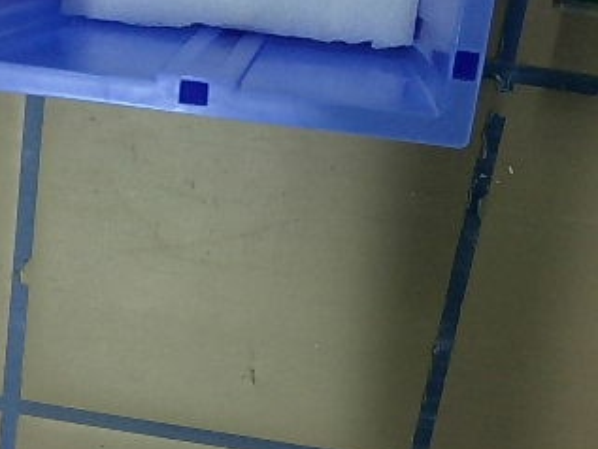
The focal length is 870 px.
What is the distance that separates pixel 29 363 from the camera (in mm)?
510

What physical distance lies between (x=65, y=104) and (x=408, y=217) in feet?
0.633

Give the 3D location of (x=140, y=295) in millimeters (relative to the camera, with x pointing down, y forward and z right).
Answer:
(40, 494, -89)

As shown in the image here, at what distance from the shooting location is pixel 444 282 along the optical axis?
485mm

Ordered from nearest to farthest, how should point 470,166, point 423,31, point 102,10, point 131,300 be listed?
point 423,31 → point 102,10 → point 470,166 → point 131,300

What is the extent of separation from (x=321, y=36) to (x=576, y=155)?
0.151 m

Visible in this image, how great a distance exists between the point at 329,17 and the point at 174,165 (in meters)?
0.120

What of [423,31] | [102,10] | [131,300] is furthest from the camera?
[131,300]

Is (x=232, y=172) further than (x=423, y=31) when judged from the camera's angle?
Yes

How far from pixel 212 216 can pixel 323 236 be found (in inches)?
2.43

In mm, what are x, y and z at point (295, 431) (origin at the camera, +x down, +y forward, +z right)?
(120, 518, -2)

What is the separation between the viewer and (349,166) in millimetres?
465

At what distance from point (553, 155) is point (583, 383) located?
0.135 metres

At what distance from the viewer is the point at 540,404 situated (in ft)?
1.666

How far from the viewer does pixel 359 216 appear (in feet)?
1.555

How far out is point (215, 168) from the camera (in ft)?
1.535

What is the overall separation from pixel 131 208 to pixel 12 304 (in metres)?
0.092

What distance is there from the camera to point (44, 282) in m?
0.493

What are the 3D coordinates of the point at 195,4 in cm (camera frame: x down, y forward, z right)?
(-10.4, 40.9, -4.9)

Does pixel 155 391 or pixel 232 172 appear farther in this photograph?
pixel 155 391

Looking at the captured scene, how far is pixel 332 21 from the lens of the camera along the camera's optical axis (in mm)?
410

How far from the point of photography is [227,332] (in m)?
0.499
